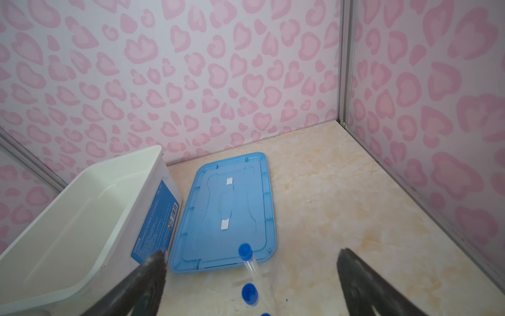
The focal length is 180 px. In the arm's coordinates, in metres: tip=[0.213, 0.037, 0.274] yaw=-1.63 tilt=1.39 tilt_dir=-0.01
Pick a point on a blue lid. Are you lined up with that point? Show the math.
Blue lid: pixel (228, 201)
Going straight down, the gripper lands: below the picture
Error right in the picture ≈ -0.131 m
Error up in the picture ≈ 0.276 m
Picture right, in the arm's axes = (cos(yaw), sin(yaw)) = (cos(-1.63), sin(-1.63)) = (-0.059, -0.998)
Picture up, in the arm's axes = (-sin(yaw), cos(yaw)) = (0.998, -0.059)
Move = error right · picture right + error up · picture up = -0.131 · (-0.059, -0.998) + 0.276 · (0.998, -0.059) = (0.283, 0.114) m
Goal = tip + move = (0.213, 0.037) + (0.283, 0.114) = (0.496, 0.151) m
Distance to move = √(0.283² + 0.114²) = 0.305 m
Lined up (within 0.02 m)? 0.305 ≥ 0.02, so no
